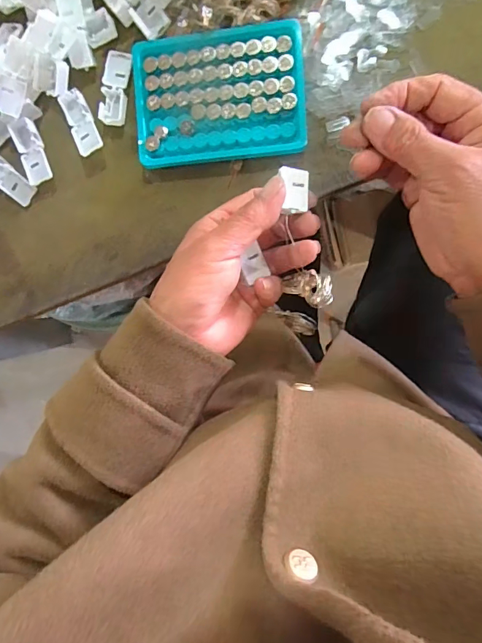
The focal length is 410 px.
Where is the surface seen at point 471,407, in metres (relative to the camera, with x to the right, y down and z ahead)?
(0.217, 0.081, 0.391)

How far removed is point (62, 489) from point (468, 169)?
0.29 m

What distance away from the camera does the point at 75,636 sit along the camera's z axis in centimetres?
15.4

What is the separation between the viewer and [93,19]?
0.33 m

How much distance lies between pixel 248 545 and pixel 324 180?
25.5cm

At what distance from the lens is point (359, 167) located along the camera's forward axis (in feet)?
0.81

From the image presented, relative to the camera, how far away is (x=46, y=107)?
0.35m

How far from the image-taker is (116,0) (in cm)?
31.4

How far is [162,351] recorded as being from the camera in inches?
9.74

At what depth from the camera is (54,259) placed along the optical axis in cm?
35.0

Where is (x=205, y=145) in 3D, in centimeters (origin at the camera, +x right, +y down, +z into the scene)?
(-2.7, -13.7, 32.3)

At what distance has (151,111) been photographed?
0.32 meters

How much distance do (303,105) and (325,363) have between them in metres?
0.21

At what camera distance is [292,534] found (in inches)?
7.79

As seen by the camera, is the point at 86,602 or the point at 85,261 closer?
the point at 86,602

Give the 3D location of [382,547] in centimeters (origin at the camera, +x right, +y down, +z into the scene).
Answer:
(6.1, 9.7, 17.9)

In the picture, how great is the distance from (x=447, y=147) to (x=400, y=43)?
0.479ft

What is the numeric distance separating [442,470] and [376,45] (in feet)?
0.98

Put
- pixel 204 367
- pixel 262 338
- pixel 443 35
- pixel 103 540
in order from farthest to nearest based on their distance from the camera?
pixel 262 338
pixel 443 35
pixel 204 367
pixel 103 540

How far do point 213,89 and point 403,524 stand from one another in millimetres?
309

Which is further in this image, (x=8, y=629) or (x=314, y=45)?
(x=314, y=45)

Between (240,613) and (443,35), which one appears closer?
(240,613)

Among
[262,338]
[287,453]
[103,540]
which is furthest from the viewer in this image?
[262,338]
